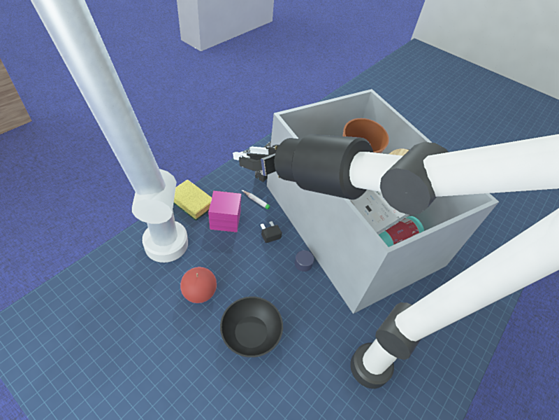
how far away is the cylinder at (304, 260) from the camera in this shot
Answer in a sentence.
The camera's distance to the cylinder at (304, 260) comes out to 78.7 cm.
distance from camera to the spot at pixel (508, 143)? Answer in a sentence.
Relative to the camera, the spot at pixel (508, 143) sits at a depth of 31.1 cm.
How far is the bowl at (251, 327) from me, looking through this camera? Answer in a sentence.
The bowl at (251, 327) sits 70.6 cm from the camera.
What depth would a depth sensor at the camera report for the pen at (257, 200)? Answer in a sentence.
From the viewpoint of this photo, the pen at (257, 200) is 90.2 cm away.
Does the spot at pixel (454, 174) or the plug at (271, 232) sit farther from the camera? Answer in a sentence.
Of the spot at pixel (454, 174) and the plug at (271, 232), the more distant from the viewpoint is the plug at (271, 232).
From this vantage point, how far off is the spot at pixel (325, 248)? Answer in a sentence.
Looking through the camera, the spot at pixel (325, 248) is about 76.7 cm away.
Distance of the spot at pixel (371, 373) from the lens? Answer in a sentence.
From the lens, the spot at pixel (371, 373) is about 64.2 cm away.
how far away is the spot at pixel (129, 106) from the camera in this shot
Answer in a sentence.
The camera sees the spot at pixel (129, 106) at a depth of 53.9 cm.
